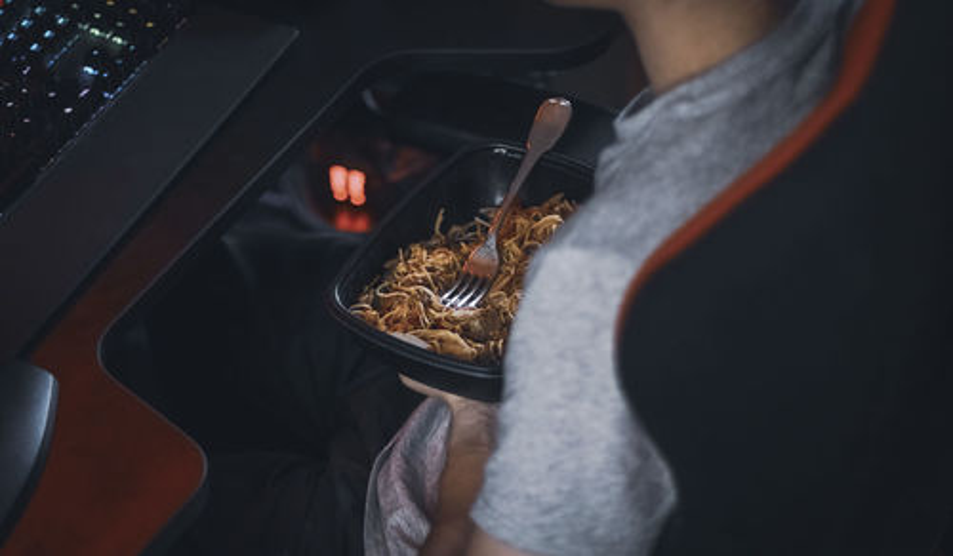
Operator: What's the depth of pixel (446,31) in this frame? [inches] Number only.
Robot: 42.0
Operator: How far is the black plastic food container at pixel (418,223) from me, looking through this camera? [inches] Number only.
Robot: 38.3
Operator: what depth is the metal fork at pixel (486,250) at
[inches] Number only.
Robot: 38.0
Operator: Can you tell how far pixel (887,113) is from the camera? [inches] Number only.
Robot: 25.4
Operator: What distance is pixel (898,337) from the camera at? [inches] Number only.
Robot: 26.9
